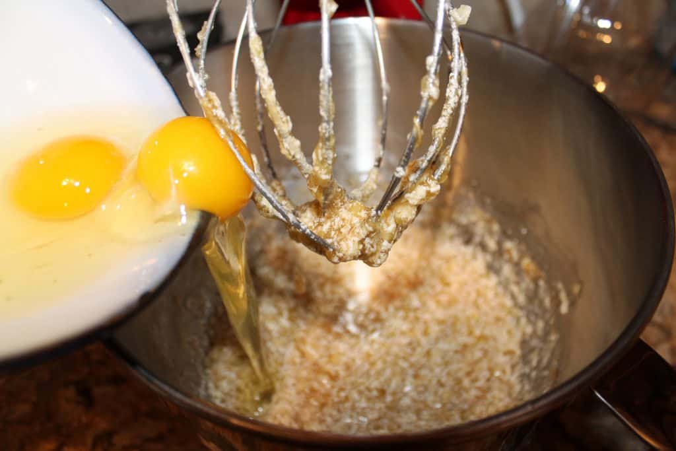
What's the depth to the raw egg at (195, 167) in centimetres? It's 29.8 cm away.
How far away from the viewer does the mixture in bowl sit in centimetres? 41.4 cm or so.
What is the longest dimension of the mixture in bowl in centimetres? close to 16.0 cm
Guess the length of the raw egg at (195, 167). Answer in centimetres. I'd put the raw egg at (195, 167) at 3.8 cm.
